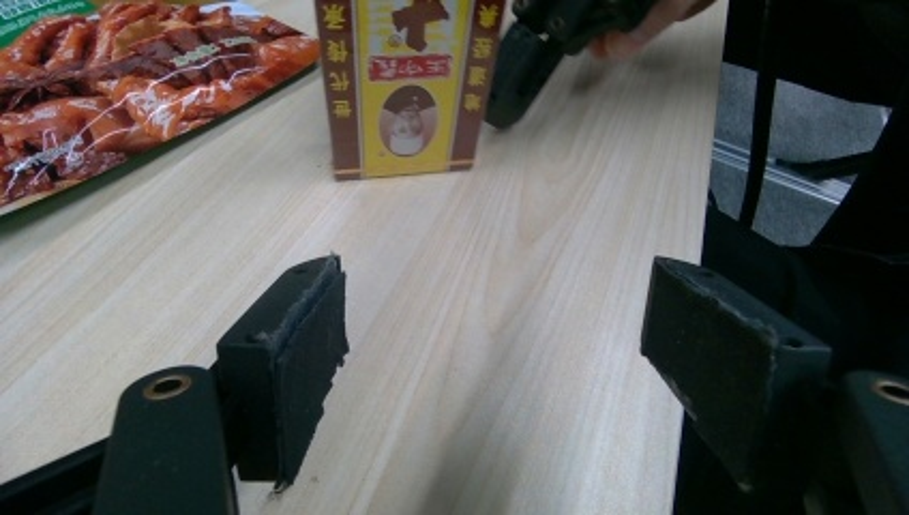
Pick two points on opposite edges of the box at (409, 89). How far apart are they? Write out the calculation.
True size ~ 5.8 cm
Endpoints: (324, 89), (487, 89)
Apparent size = 487 - 324 = 163 px
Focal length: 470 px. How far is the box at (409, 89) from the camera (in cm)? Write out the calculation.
Distance = focal length * true size / apparent size = 470 * 5.8 / 163 = 16.7 cm
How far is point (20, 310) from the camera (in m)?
0.145
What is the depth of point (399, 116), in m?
0.175
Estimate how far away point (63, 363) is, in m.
0.137
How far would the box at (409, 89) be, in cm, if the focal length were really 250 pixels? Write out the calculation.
Distance = focal length * true size / apparent size = 250 * 5.8 / 163 = 8.9 cm
